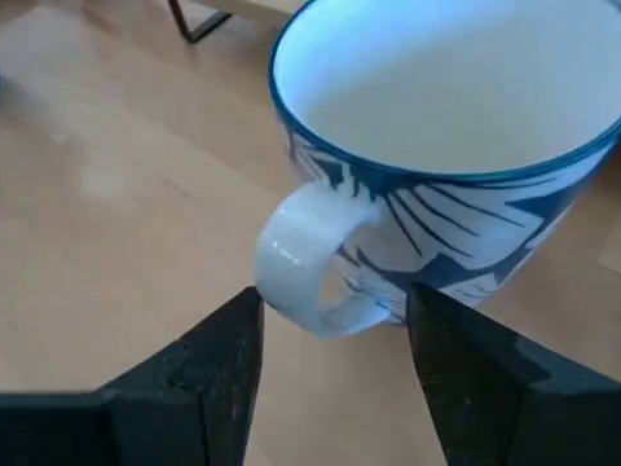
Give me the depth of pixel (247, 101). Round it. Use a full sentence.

Pixel (247, 101) has a depth from the camera of 10 inches.

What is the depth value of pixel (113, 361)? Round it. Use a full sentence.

By my estimate, pixel (113, 361) is 7 inches from the camera.

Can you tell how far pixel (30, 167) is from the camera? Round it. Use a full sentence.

Pixel (30, 167) has a depth from the camera of 10 inches.

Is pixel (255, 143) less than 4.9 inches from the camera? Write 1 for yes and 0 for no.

0

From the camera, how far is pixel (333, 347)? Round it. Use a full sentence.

In this image, the depth of pixel (333, 347) is roughly 7 inches.

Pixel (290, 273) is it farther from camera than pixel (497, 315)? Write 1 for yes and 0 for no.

0

